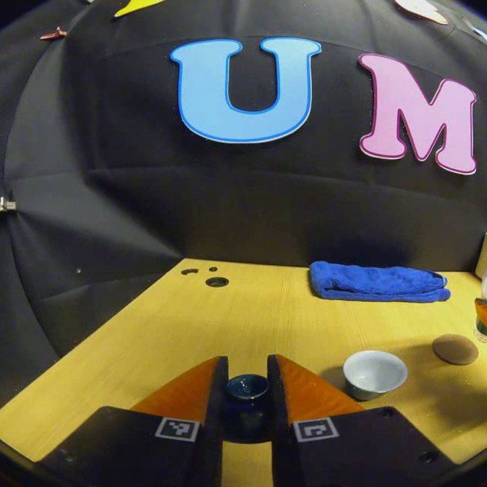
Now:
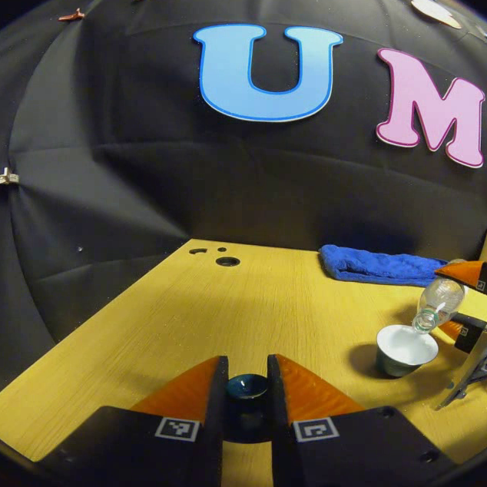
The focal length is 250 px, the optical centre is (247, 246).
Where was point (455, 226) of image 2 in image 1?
[449, 235]
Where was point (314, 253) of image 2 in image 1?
[304, 270]
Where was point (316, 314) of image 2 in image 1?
[297, 335]
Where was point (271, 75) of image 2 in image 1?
[249, 93]
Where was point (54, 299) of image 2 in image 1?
[56, 317]
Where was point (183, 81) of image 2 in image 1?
[163, 104]
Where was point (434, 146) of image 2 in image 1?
[422, 155]
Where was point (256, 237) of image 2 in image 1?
[248, 255]
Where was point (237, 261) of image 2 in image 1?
[226, 281]
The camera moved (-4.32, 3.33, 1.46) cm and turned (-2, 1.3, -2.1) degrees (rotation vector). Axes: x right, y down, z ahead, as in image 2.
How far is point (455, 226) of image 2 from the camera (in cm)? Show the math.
Match in image 1: (449, 235)
Lens distortion: too large to triangulate
Depth by eye ≈ 54.4 cm
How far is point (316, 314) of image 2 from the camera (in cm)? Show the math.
Match in image 1: (297, 335)
Lens distortion: too large to triangulate
Depth by eye ≈ 38.6 cm
